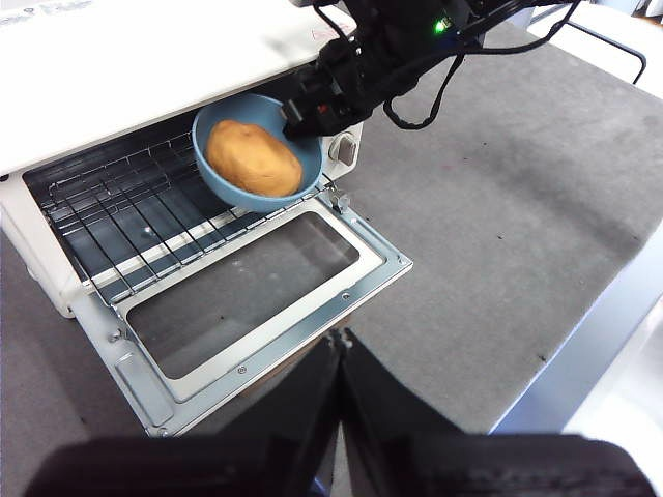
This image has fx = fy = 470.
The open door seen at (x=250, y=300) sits 0.497 m from the camera.
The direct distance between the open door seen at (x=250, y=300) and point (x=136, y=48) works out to 0.257 m.
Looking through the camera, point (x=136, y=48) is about 0.398 m away.
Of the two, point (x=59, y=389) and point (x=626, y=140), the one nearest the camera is point (x=59, y=389).
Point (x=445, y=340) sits 0.487 m from the camera.
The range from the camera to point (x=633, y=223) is 0.625 m.
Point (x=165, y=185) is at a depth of 0.540 m.
